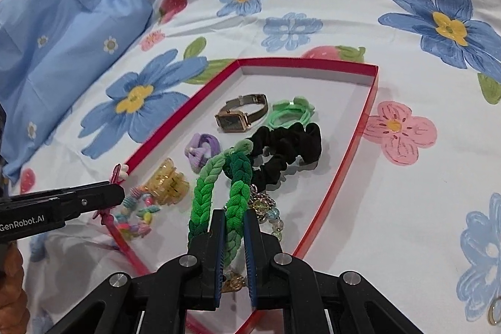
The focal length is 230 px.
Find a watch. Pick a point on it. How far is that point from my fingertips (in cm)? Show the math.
Where the fingertips would meet: pixel (233, 220), depth ≈ 12.9 cm
Watch: pixel (231, 121), depth ≈ 25.0 cm
Forward = object depth - fingertip depth = 25.0 - 12.9 = 12.1 cm
Right of the fingertips ≈ -0.1 cm
Down from the fingertips ≈ -7.6 cm
Distance = sqrt(forward^2 + right^2 + down^2) = sqrt(12.1^2 + (-0.1)^2 + (-7.6)^2) = 14.3 cm
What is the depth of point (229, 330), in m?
0.117
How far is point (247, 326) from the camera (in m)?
0.100
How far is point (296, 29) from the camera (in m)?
0.339
